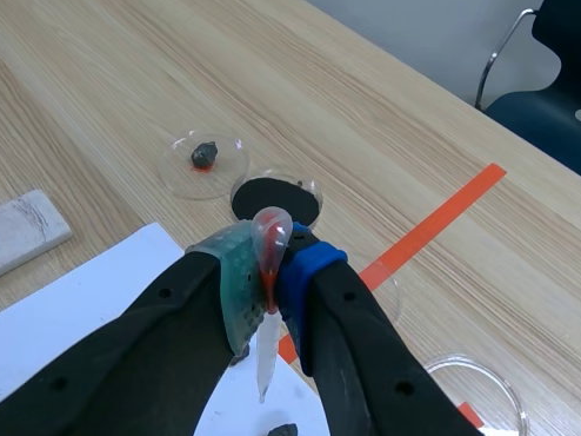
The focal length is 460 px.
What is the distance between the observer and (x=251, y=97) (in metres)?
0.545

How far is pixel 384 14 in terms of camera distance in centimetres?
106.1

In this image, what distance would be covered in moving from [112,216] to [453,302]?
1.046 feet

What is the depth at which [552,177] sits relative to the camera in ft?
1.605

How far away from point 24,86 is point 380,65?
1.399ft

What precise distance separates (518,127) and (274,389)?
87.4 cm

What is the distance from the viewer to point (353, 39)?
627mm

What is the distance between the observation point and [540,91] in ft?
3.316

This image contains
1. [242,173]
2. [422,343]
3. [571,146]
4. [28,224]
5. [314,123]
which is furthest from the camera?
[571,146]

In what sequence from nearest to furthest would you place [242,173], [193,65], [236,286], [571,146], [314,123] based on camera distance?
[236,286] → [242,173] → [314,123] → [193,65] → [571,146]

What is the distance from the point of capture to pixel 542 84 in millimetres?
1046

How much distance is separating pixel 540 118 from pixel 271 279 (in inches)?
41.46

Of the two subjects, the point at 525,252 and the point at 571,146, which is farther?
the point at 571,146

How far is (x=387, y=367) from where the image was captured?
0.226ft

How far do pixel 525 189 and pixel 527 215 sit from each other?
36 mm

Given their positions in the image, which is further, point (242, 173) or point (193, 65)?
point (193, 65)

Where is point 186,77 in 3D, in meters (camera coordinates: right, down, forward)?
(-0.124, -0.169, 0.562)

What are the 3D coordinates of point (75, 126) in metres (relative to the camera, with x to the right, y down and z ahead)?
(-0.229, -0.097, 0.503)

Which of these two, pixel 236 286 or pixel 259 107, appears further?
pixel 259 107

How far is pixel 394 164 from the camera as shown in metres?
0.490

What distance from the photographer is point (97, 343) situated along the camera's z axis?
7.4cm

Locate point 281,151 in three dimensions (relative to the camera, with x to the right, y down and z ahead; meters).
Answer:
(-0.009, -0.071, 0.495)

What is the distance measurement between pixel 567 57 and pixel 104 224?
95.2 centimetres
